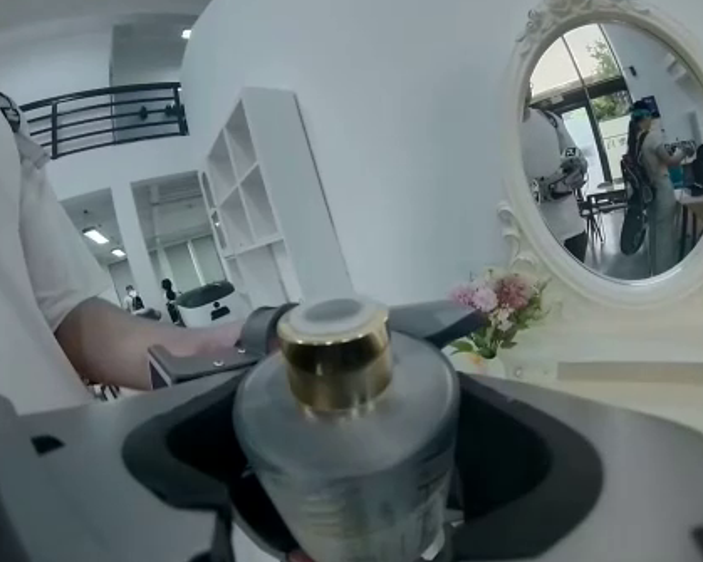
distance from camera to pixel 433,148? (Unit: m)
0.613 m
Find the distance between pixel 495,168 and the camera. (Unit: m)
0.514 m
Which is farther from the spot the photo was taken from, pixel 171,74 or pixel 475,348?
pixel 171,74
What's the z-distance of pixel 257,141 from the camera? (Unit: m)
0.840 m
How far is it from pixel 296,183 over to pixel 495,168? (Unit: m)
0.726 m
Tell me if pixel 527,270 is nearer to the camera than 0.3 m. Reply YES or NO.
NO
